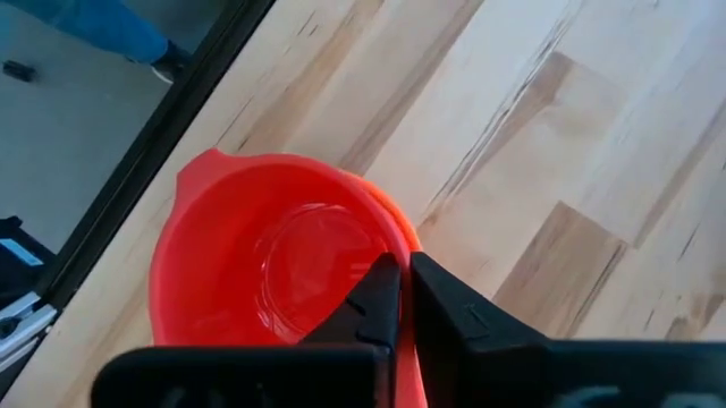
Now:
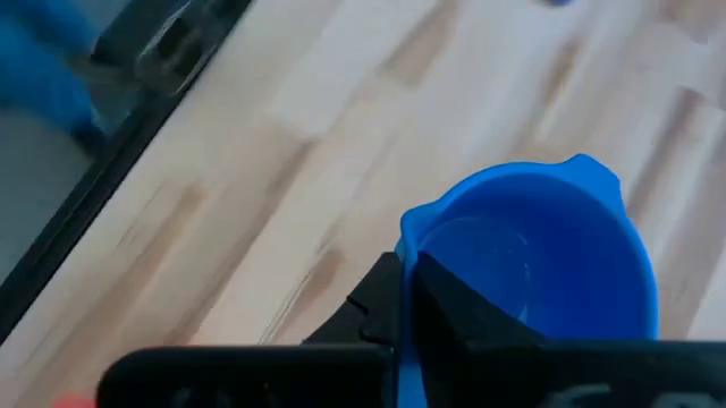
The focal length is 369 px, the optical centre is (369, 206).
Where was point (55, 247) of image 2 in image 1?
[225, 44]
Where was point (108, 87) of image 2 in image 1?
out of view
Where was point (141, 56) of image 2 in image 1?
out of view
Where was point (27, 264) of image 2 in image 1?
[198, 63]
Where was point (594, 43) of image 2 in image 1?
out of view
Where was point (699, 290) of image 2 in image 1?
out of view
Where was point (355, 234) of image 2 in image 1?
[590, 34]
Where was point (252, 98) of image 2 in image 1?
out of view
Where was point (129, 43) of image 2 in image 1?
out of view
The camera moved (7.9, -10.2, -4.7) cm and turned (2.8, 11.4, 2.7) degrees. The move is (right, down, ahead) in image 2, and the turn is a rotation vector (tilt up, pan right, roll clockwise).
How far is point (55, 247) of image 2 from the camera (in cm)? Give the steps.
Match in image 1: (225, 44)
Lens distortion: small
Without the rotation = (225, 44) rotated by (-2.8, -11.4, -2.7) degrees = (128, 58)
Disparity in y = 58 - 247 = -189 px
Pixels from centre = 58 - 206 = -148 px
Depth = (focal length · move down - pixels from centre · move ahead) / disparity = (369 · (-10.2) - (-148) · (-4.7)) / (-189) = (-3763.8 - 695.6) / (-189) = -4459.4 / (-189) = 23.6 cm
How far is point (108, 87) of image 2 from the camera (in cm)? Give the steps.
Match in image 1: out of view, so can't triangulate
Estimated depth ≈ 24.3 cm
